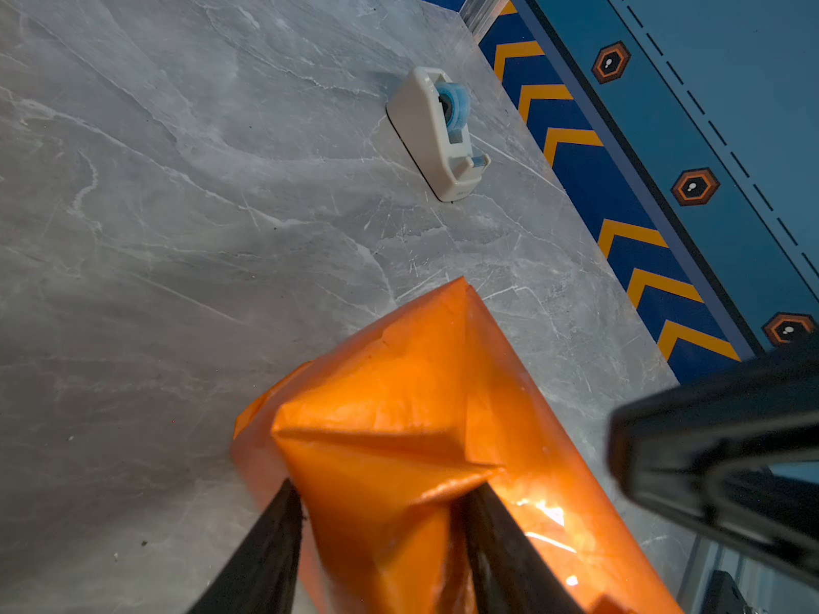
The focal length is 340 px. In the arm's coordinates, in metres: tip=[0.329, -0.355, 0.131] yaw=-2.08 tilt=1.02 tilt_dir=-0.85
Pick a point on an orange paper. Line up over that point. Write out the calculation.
Orange paper: pixel (418, 414)
Where the gripper would land: (381, 500)
Error right in the image ≈ 0.003 m
Error up in the image ≈ 0.019 m
Image right, in the arm's axes = (cos(yaw), sin(yaw)) = (cos(-2.08), sin(-2.08)) = (-0.487, -0.873)
Image up, in the arm's axes = (-sin(yaw), cos(yaw)) = (0.873, -0.487)
Move = error right × image right + error up × image up = 0.003 × (-0.487, -0.873) + 0.019 × (0.873, -0.487) = (0.015, -0.012) m
Target = tip + move = (0.329, -0.355) + (0.015, -0.012) = (0.344, -0.367) m
Length of the move = √(0.015² + (-0.012)²) = 0.019 m
Lined up to begin with (within 0.02 m)? 0.019 < 0.02, so yes
